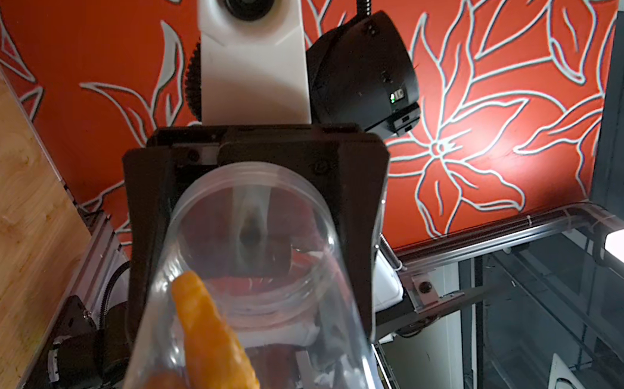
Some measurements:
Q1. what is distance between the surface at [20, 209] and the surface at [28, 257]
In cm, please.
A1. 6cm

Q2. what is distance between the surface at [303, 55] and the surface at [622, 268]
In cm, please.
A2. 81cm

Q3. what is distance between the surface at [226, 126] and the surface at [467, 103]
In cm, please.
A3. 67cm

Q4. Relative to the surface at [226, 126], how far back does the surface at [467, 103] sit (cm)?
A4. 59cm

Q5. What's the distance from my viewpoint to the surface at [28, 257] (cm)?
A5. 45cm

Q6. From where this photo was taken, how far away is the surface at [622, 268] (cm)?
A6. 77cm

